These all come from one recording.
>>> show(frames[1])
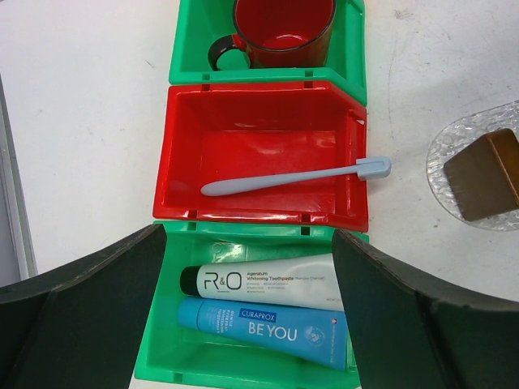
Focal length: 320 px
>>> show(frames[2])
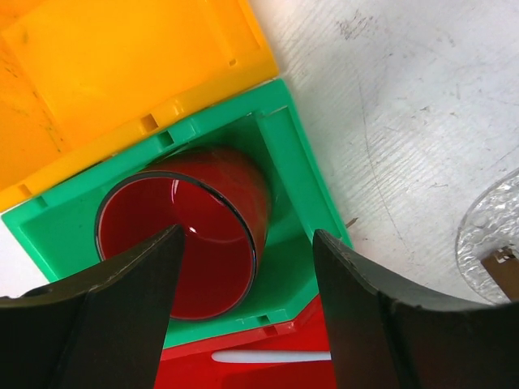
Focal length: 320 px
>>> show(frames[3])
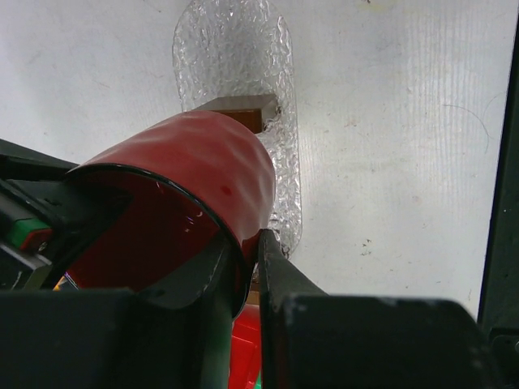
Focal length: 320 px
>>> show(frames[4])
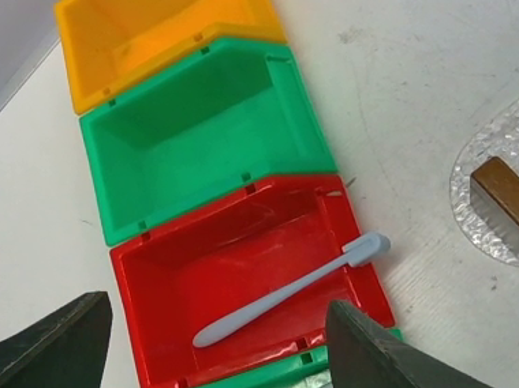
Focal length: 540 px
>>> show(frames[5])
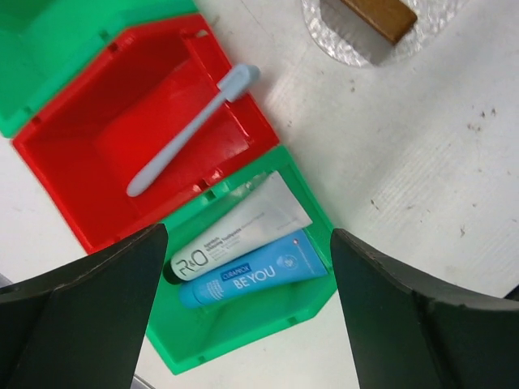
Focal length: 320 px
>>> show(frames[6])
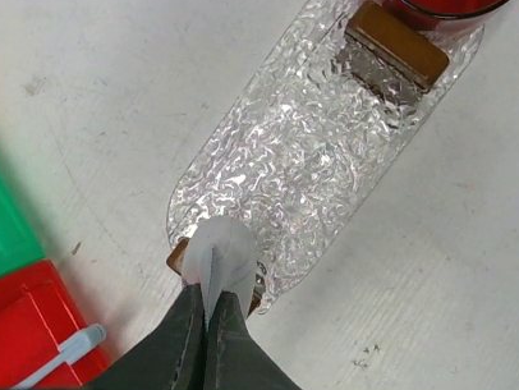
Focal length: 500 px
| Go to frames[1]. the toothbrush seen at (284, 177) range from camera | 0.299 m |
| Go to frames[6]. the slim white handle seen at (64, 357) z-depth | 0.320 m |
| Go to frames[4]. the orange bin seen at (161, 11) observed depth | 0.530 m |
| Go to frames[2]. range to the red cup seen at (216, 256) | 0.228 m |
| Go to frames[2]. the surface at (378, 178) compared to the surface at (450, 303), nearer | The surface at (450, 303) |
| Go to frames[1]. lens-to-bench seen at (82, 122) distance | 0.382 m |
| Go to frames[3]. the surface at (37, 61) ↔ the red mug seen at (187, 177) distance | 0.349 m |
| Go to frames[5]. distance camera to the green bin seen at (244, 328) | 0.259 m |
